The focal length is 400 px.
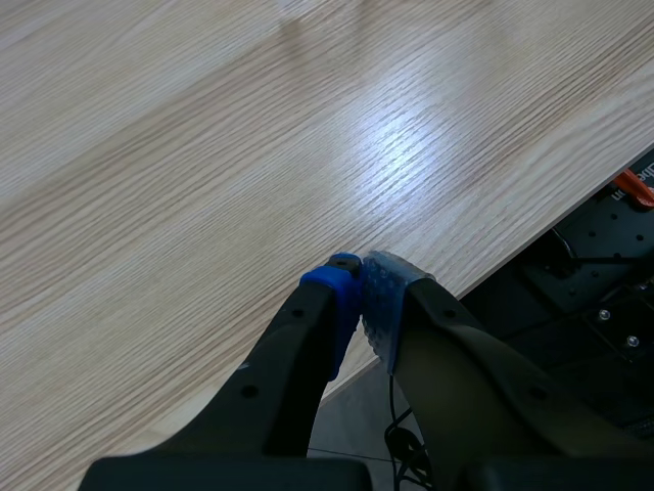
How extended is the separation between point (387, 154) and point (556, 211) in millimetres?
85

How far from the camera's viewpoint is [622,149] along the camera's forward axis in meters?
0.191

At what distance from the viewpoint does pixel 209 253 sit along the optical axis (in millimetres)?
204

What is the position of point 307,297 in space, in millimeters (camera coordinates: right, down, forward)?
(-6, 10, 96)

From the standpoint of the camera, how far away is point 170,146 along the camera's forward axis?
0.236 m

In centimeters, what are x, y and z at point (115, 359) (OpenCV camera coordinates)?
(-10.3, 5.0, 19.1)

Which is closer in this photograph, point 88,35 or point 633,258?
point 88,35

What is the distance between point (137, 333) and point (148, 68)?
18.0 cm

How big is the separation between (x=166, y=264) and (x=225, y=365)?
0.208ft

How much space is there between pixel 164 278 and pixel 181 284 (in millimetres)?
11

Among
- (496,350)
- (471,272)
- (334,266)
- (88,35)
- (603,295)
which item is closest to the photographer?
(496,350)

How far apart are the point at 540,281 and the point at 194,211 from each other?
32.9cm

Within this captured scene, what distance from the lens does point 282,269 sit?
195mm

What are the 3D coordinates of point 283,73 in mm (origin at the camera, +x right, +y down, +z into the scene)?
(-29, -111, 244)

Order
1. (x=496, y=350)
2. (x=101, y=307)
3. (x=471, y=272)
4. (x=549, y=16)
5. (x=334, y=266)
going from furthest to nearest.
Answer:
(x=549, y=16), (x=101, y=307), (x=471, y=272), (x=334, y=266), (x=496, y=350)

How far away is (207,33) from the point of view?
0.880 ft

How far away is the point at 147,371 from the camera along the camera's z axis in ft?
0.609

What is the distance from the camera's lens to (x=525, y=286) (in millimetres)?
390

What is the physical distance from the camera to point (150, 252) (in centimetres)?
21.0

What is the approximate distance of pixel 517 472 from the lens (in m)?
0.043

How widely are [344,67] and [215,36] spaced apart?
0.096 metres

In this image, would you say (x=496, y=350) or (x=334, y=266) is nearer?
(x=496, y=350)

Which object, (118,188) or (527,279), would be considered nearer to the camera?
(118,188)
